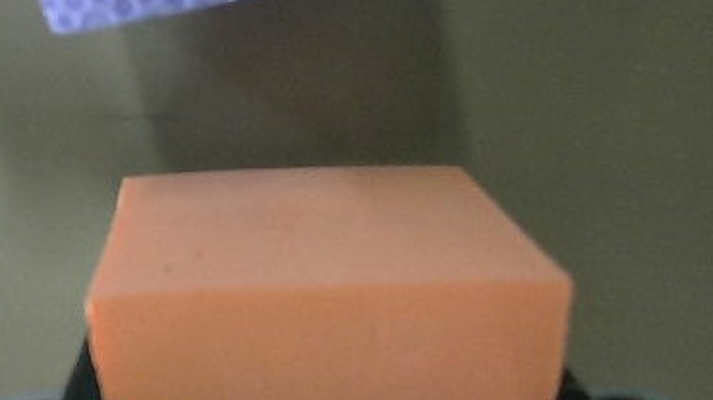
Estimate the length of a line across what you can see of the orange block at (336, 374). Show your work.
Actual span ≈ 5.9 cm
Edge pixels: (99, 374), (559, 374)
Span in the image = 559 − 99 = 460 px
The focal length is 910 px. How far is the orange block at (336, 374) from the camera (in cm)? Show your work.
Depth = focal length × actual span / span in the image = 910 × 5.9 / 460 = 11.7 cm
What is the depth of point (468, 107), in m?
0.18
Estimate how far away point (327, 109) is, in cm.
18.2
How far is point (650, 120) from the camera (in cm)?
18.3
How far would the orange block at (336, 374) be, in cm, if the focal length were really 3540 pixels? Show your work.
Depth = focal length × actual span / span in the image = 3540 × 5.9 / 460 = 45.4 cm
